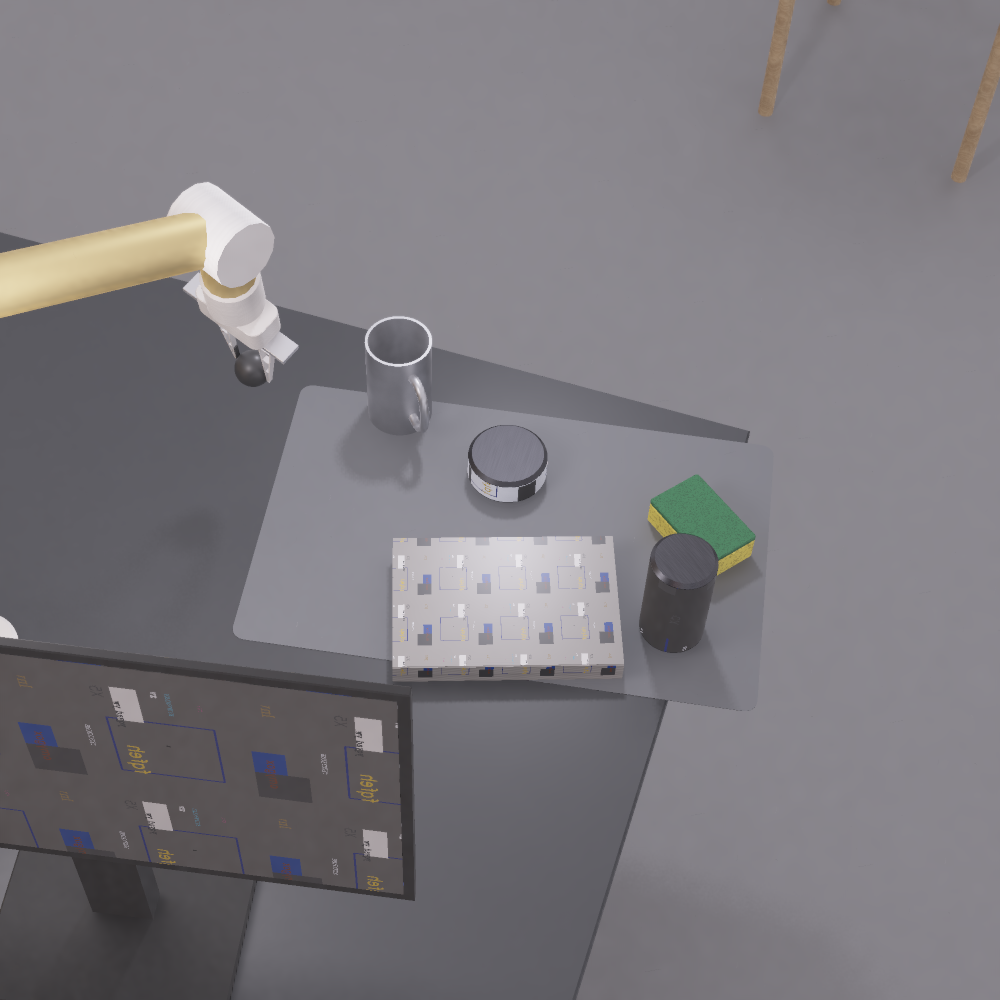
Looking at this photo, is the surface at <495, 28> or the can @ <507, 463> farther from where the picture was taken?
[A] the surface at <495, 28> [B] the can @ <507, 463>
[A]
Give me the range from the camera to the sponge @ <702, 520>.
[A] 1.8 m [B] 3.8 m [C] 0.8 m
[A]
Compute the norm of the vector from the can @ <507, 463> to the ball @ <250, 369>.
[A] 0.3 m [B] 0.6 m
[A]
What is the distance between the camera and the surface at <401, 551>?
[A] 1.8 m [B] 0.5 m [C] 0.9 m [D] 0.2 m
[A]
